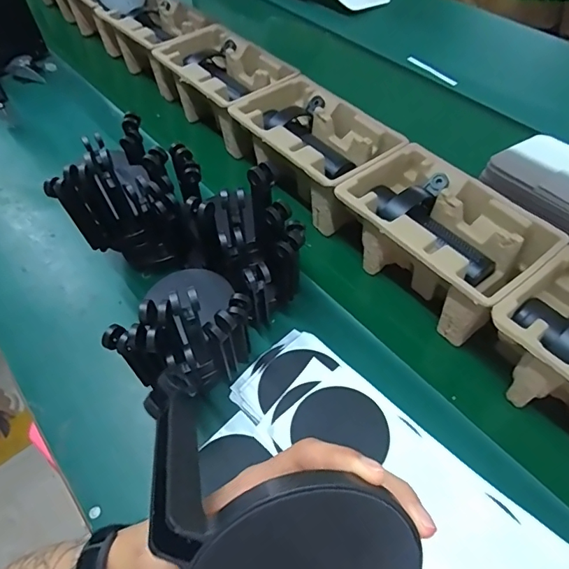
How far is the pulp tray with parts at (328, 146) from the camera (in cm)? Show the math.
Edges: (243, 98), (350, 220)
Real size ≈ 23.5 cm
Size in pixels = √((350 − 243)² + (220 − 98)²) = 162 px
Focal length ≈ 450 px
Distance from the camera = focal length × real size / size in pixels = 450 × 23.5 / 162 = 65.3 cm
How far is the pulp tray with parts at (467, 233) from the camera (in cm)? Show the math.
Edges: (367, 168), (511, 292)
Real size ≈ 23.1 cm
Size in pixels = √((511 − 367)² + (292 − 168)²) = 190 px
Distance from the camera = focal length × real size / size in pixels = 450 × 23.1 / 190 = 54.7 cm
